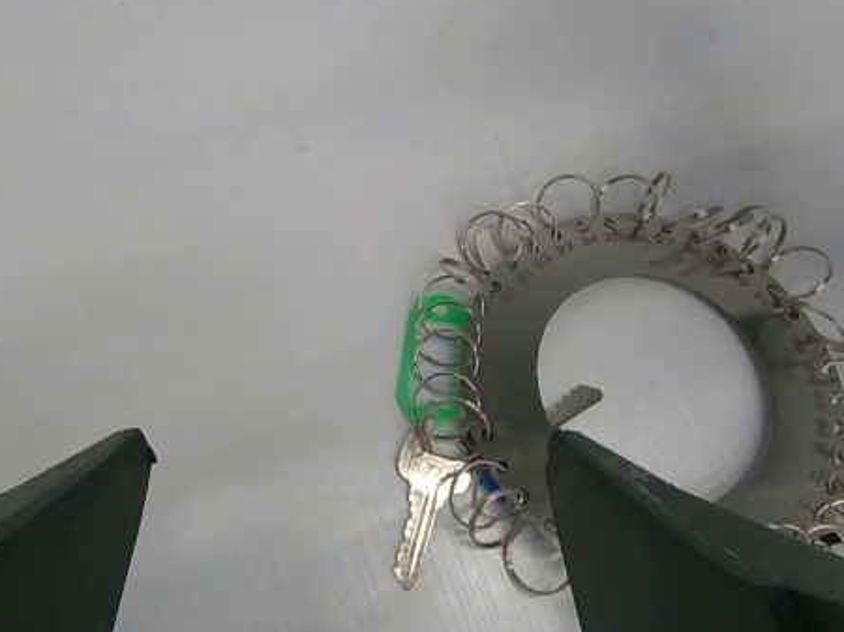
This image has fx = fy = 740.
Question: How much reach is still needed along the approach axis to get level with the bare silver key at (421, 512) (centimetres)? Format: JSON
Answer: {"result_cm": 3.0}

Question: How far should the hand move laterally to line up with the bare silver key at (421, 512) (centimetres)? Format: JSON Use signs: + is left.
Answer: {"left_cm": -2.4}

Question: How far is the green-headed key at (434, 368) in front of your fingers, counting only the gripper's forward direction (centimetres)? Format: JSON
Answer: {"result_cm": 7.6}

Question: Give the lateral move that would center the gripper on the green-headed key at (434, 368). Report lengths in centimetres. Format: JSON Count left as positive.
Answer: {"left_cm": -2.9}

